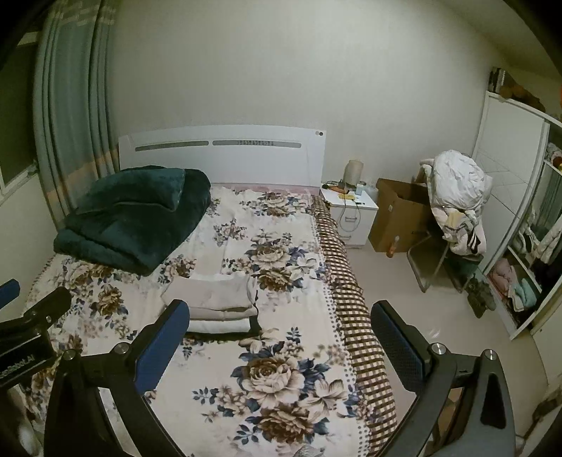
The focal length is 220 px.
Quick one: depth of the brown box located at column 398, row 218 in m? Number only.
1.51
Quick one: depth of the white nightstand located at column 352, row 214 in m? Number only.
1.52
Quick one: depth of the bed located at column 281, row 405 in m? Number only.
0.44
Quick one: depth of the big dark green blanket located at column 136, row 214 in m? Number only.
0.86
